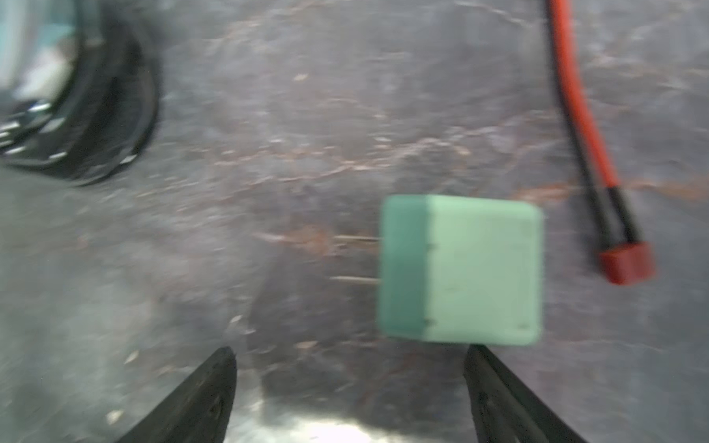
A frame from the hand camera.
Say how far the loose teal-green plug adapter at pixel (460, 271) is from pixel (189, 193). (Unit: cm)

Approximately 11.3 centimeters

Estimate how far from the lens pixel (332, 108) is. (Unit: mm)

Approximately 111 millimeters

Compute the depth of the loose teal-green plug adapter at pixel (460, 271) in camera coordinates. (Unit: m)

Approximately 0.083 meters

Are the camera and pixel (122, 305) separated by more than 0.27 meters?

No

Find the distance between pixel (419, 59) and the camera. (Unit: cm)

Approximately 10.9 centimeters

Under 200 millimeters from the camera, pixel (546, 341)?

Yes

